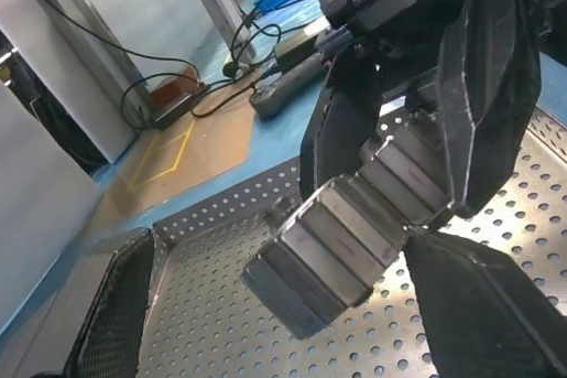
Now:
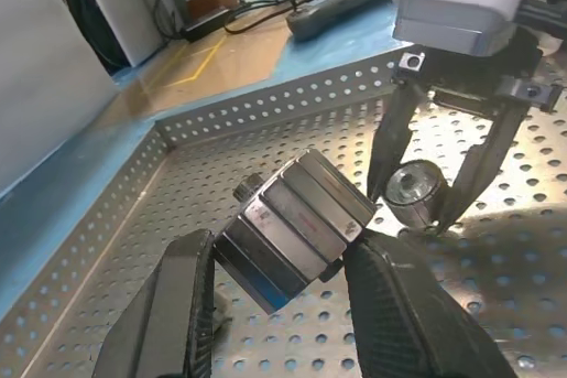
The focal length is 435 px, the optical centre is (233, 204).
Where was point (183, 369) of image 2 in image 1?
on the gripper
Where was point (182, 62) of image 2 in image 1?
[158, 152]
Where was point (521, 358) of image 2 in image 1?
out of view
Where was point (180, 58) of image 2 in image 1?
[155, 149]
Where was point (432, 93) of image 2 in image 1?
moved
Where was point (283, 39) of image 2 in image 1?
[249, 118]
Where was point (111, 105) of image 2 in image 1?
[99, 206]
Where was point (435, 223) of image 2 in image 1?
moved
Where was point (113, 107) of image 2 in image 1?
[102, 208]
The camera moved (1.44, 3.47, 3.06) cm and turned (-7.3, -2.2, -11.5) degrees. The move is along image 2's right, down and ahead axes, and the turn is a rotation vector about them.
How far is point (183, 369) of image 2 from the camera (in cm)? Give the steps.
Match in image 1: it moves with the camera, so can't triangulate
Depth: about 5.8 cm
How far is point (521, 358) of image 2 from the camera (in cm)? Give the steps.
Match in image 1: out of view, so can't triangulate
Depth: about 17.4 cm
